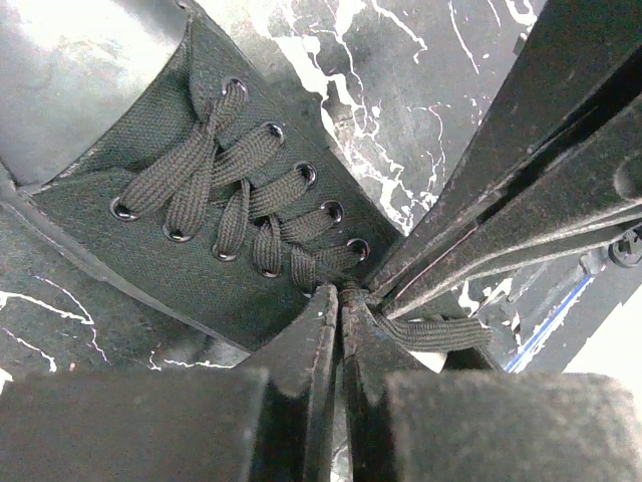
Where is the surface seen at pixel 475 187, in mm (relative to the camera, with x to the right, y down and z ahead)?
(36, -13, 100)

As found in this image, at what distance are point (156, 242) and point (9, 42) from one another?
62 mm

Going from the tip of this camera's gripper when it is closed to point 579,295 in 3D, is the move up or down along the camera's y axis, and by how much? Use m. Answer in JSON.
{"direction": "down", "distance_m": 0.024}

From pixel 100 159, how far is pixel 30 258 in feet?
0.187

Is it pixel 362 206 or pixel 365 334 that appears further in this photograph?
pixel 362 206

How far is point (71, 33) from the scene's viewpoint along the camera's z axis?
0.113 m

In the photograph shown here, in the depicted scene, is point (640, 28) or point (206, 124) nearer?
point (640, 28)

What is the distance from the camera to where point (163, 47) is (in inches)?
4.83

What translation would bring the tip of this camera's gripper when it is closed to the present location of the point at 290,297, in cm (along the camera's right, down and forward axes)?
(-1.7, 0.1, 1.0)

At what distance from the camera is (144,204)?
0.128 metres

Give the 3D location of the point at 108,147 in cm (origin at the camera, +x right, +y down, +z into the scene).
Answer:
(-5.9, -2.6, 12.4)

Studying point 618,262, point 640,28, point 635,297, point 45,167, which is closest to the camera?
point 640,28

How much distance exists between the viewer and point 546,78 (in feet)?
0.269

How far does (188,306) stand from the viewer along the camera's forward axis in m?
0.154

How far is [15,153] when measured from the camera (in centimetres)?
11.8

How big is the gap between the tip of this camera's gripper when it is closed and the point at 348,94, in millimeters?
101

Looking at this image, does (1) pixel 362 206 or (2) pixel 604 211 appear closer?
(2) pixel 604 211

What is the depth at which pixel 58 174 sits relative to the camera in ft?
0.400

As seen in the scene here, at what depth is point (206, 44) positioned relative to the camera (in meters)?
0.130

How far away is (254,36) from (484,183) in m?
0.121

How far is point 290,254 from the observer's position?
0.146 metres

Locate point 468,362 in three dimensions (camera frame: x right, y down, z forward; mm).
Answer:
(68, 56, 195)

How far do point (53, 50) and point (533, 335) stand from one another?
0.324 metres

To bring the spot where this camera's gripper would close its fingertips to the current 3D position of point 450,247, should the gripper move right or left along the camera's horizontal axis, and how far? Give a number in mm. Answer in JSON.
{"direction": "right", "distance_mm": 28}

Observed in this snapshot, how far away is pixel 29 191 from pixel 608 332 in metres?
0.427

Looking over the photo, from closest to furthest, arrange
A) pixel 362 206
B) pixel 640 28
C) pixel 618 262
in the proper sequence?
pixel 640 28, pixel 362 206, pixel 618 262
